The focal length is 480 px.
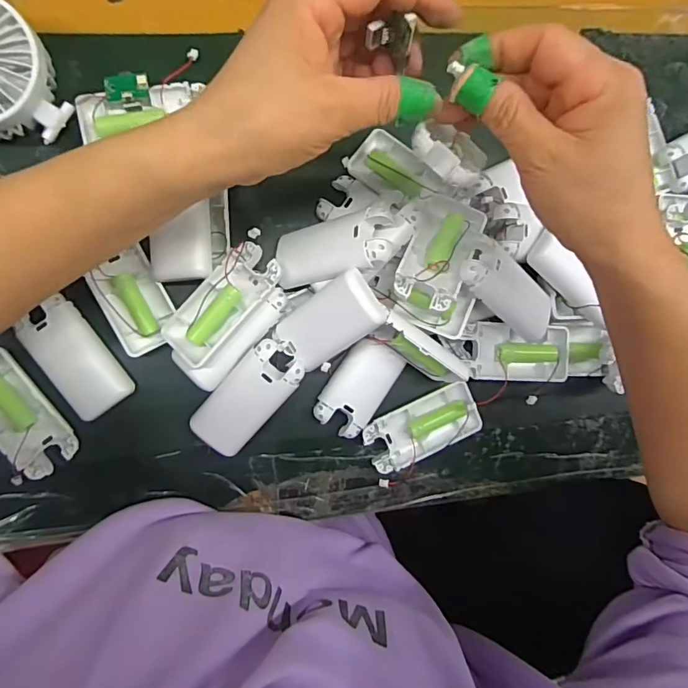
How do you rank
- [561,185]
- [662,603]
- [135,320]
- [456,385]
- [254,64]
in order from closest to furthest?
[254,64]
[561,185]
[662,603]
[135,320]
[456,385]

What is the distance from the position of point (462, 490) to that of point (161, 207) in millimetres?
319

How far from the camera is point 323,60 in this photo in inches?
8.41

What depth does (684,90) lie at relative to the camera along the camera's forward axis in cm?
43.1

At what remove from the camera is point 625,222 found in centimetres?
23.2

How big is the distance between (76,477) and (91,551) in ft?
0.385

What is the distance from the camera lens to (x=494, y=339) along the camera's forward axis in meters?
0.390

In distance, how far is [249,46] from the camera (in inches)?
8.25

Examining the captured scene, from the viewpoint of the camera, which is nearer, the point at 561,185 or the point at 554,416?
the point at 561,185

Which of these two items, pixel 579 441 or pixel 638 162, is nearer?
pixel 638 162

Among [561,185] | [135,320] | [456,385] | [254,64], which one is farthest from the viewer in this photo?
[456,385]

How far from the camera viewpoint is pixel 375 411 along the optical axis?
1.257 ft

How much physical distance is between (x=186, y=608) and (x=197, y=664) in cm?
3.2

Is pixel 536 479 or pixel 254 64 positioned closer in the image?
pixel 254 64

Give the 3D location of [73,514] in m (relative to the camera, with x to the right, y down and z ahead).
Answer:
(-0.207, 0.131, 0.368)

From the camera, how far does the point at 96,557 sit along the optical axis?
0.870 ft

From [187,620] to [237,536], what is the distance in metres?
0.080

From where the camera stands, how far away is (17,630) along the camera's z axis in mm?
202

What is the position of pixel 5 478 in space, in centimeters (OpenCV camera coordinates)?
(-24.6, 9.8, 34.9)

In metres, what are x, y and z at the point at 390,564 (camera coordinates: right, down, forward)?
(0.038, 0.179, 0.390)

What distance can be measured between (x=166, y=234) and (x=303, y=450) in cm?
19.4

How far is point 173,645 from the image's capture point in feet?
0.750

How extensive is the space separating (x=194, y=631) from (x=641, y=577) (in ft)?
0.838
